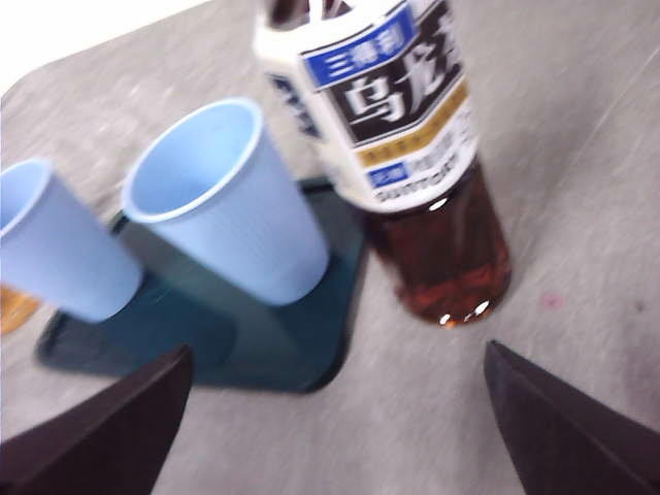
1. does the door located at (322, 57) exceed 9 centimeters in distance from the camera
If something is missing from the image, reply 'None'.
None
2. What's the length of the vector from the point at (307, 168) to the point at (263, 403) (cm)? Tell me briefly.
Straight line: 18.9 centimeters.
3. Any dark tea bottle in view?
Yes
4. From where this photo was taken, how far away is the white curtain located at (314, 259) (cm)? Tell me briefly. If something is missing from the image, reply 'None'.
None
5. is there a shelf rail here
No
